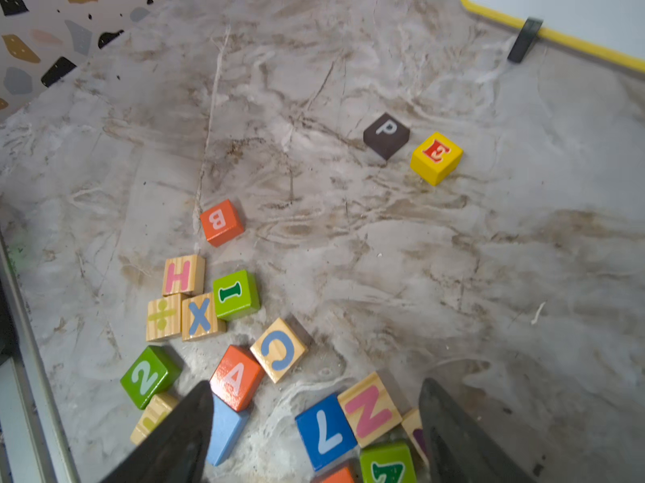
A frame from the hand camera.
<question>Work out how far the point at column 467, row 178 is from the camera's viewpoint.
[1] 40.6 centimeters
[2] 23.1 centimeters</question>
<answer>[2] 23.1 centimeters</answer>
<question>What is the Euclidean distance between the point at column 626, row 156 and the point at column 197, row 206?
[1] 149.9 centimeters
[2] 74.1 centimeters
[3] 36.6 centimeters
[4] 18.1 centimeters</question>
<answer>[3] 36.6 centimeters</answer>
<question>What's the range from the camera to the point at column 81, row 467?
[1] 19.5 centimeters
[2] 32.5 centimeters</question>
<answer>[1] 19.5 centimeters</answer>
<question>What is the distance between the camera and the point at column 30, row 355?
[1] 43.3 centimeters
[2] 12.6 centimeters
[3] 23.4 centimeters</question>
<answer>[3] 23.4 centimeters</answer>
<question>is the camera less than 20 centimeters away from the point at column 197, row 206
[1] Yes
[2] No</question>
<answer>[2] No</answer>
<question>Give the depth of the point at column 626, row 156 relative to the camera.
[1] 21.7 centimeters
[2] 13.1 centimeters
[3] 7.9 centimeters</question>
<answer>[1] 21.7 centimeters</answer>
